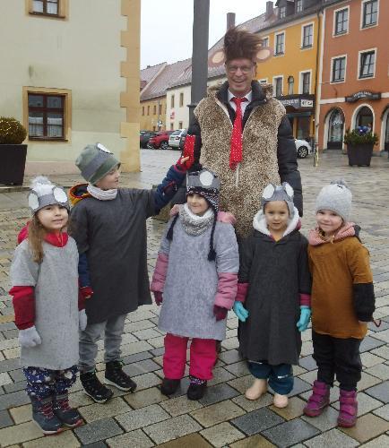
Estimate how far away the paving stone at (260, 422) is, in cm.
287.5
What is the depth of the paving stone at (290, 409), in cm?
300.8
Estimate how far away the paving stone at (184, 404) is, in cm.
304.1
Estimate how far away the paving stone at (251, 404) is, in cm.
309.0
